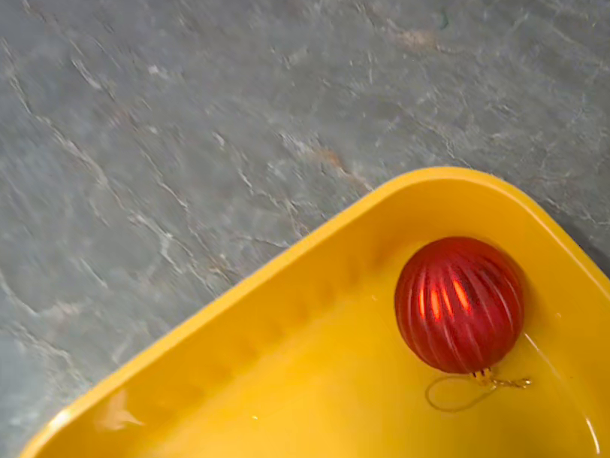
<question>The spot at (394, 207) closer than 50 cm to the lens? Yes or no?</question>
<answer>yes</answer>
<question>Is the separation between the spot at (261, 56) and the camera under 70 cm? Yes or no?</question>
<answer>yes</answer>
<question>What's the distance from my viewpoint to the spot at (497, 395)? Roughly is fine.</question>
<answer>24 cm</answer>
